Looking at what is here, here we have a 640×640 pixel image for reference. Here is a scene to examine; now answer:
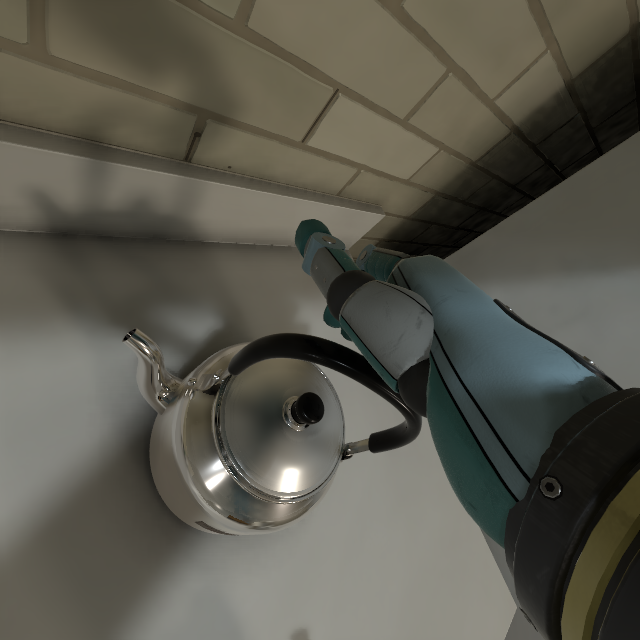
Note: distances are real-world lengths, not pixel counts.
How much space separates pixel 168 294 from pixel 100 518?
0.648 feet

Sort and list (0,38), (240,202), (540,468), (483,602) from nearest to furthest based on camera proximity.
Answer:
(540,468), (0,38), (240,202), (483,602)

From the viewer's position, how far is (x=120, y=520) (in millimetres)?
232

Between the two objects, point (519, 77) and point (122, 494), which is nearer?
point (122, 494)

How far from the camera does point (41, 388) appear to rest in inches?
9.38

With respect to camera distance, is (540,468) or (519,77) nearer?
(540,468)

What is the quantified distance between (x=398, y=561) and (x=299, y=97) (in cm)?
48.5

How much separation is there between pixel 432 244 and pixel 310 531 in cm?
68.4

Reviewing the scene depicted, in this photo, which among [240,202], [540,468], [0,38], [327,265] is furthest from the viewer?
[240,202]

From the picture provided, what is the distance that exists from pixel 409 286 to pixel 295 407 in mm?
128

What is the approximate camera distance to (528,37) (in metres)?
0.32

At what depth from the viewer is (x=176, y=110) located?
0.25m

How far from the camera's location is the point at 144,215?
0.31 m

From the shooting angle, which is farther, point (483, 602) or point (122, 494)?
point (483, 602)

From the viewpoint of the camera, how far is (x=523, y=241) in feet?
1.50

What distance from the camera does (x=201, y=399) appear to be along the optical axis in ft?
0.72

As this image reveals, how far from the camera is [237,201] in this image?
0.35 meters

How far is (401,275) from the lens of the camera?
12.8cm

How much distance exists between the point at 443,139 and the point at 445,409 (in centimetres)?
44.7

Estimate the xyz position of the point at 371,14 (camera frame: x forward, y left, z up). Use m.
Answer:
(0.243, -0.039, 0.233)

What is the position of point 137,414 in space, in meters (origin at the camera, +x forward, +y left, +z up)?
(0.268, 0.153, -0.079)

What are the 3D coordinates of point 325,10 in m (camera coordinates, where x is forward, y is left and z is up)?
(0.228, -0.004, 0.222)

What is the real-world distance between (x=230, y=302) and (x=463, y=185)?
0.46 metres
